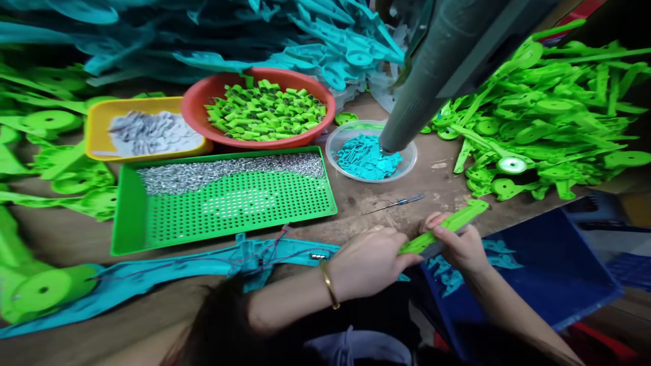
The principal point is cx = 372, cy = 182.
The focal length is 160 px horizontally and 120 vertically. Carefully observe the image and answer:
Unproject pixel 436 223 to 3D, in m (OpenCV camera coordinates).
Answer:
(0.088, 0.074, 0.224)

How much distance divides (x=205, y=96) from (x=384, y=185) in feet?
1.04

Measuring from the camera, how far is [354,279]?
0.486ft

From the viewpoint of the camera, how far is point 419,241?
222mm

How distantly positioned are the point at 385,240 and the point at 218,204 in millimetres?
247

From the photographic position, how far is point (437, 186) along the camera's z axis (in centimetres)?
32.3

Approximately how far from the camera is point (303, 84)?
0.915ft

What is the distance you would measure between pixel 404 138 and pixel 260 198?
0.24 m

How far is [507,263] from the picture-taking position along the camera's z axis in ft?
2.49

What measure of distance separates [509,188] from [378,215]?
0.28 metres

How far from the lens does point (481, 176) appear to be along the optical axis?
0.33 m

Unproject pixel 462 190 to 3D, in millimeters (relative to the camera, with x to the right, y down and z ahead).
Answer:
(182, 21, 331)

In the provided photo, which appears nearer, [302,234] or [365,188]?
[302,234]

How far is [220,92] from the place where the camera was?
25.1 cm

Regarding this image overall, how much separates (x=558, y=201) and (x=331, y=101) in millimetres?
543

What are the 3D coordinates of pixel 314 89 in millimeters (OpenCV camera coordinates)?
(-97, -207, 274)

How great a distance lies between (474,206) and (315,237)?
0.23m

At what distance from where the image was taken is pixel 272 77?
270 millimetres

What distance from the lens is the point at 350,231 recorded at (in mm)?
264
